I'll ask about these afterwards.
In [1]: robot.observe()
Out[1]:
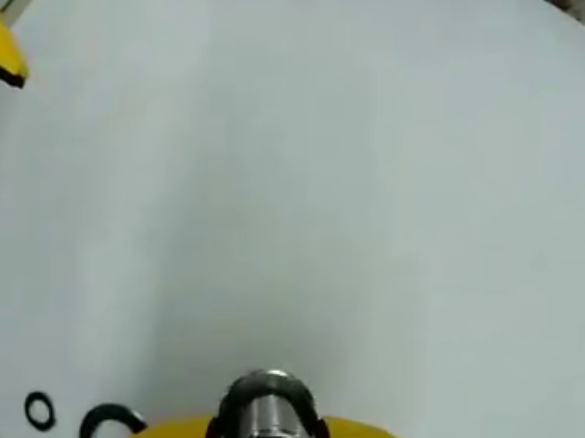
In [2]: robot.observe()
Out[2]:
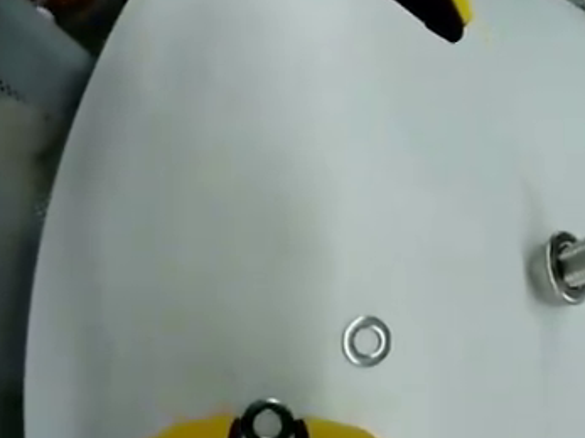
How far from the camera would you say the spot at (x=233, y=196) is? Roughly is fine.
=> roughly 15 cm
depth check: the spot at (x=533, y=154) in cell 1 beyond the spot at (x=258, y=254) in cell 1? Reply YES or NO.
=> YES
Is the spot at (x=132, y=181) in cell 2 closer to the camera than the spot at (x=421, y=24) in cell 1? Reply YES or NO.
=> YES
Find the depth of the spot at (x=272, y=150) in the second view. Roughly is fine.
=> roughly 16 cm
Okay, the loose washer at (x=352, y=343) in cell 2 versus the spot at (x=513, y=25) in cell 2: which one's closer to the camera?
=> the loose washer at (x=352, y=343) in cell 2
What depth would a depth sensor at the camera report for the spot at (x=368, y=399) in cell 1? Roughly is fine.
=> roughly 13 cm
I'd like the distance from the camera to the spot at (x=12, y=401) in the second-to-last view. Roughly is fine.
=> roughly 11 cm
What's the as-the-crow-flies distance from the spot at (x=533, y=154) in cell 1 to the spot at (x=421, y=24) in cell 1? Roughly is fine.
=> roughly 11 cm
